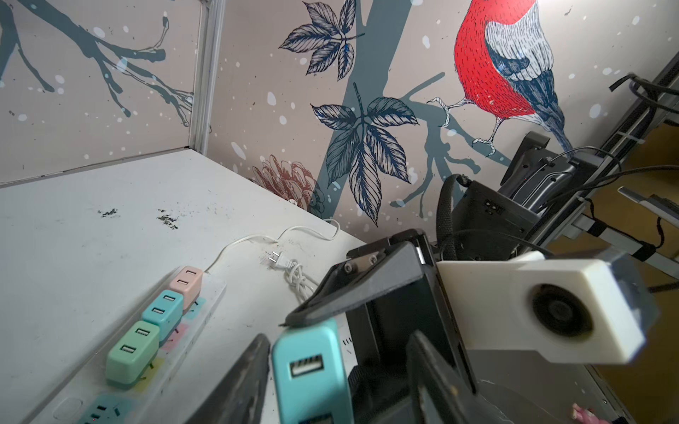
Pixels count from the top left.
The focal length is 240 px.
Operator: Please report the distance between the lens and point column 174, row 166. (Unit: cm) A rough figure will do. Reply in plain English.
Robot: The depth at point column 174, row 166 is 64 cm.
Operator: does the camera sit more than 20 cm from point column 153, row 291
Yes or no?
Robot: yes
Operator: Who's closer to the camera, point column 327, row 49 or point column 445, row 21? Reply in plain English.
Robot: Comparing point column 327, row 49 and point column 445, row 21, the smaller distance from the camera belongs to point column 445, row 21.
